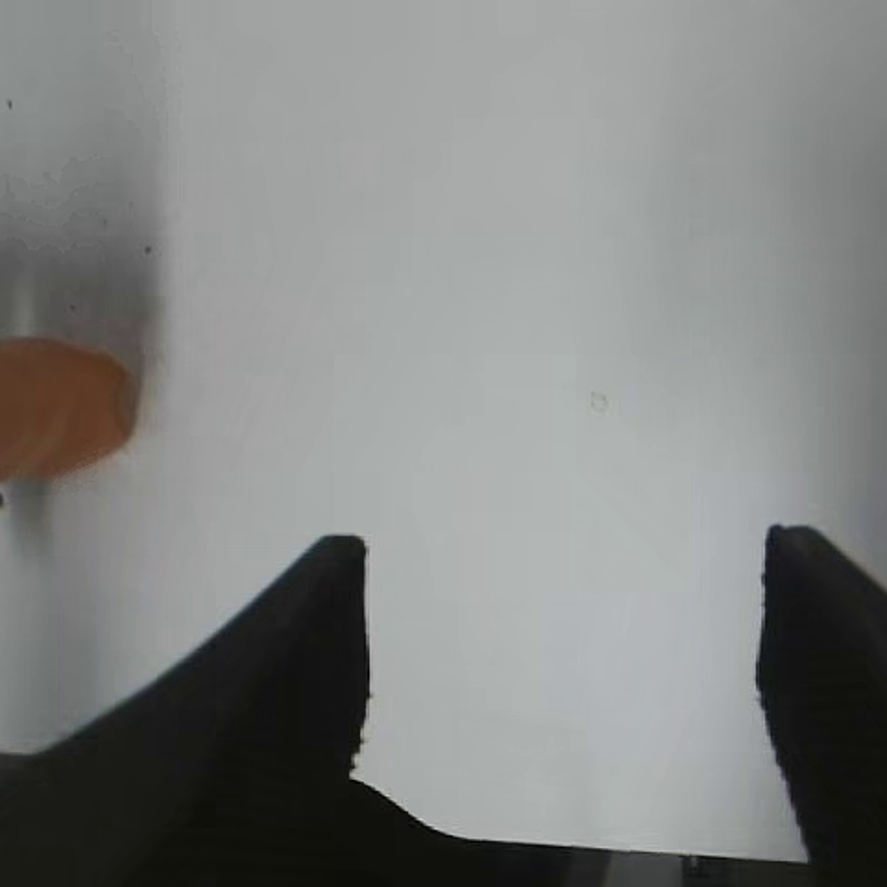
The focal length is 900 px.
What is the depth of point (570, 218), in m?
0.367
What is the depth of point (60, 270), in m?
0.413
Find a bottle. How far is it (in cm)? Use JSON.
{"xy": [50, 403], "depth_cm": 36.0}
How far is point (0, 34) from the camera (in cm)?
41.2
